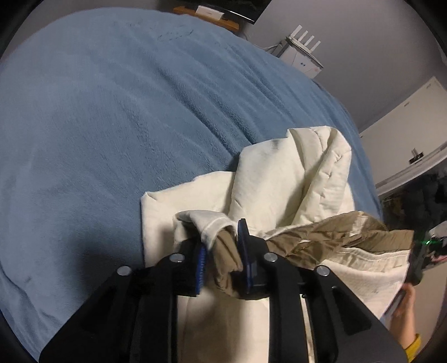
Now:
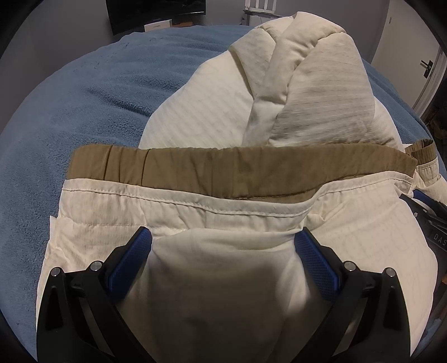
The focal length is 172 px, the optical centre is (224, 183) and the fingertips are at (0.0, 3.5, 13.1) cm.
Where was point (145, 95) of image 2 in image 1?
[219, 118]
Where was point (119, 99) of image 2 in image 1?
[197, 109]
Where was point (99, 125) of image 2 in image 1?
[183, 127]
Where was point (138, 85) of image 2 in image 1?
[213, 104]
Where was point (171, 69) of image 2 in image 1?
[236, 99]
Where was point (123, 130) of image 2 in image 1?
[211, 150]
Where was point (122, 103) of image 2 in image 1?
[201, 114]
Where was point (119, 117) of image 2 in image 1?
[201, 129]
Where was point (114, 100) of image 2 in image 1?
[192, 105]
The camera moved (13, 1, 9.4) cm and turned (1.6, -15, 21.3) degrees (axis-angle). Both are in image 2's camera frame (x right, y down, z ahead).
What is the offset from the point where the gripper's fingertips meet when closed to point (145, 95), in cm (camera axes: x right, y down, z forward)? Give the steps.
Match in image 1: (219, 118)
Lens distortion: too large to triangulate
Depth by eye ≈ 18.7 cm
Right of the camera ≈ -10.4 cm
Down from the camera ≈ -11.7 cm
Offset = (right, down, depth) − fingertips = (-10.4, -11.7, 18.7) − (0.0, 3.5, 13.1) = (-10.4, -15.2, 5.6) cm
Would closing now pinch that exact spot? no
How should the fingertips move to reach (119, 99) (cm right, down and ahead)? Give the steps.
Match in image 1: (197, 109)
Lens distortion: too large to triangulate
Depth by eye ≈ 18.5 cm
Right of the camera ≈ -14.6 cm
Down from the camera ≈ -11.7 cm
Offset = (right, down, depth) − fingertips = (-14.6, -11.7, 18.5) − (0.0, 3.5, 13.1) = (-14.6, -15.2, 5.4) cm
Would closing now pinch that exact spot? no
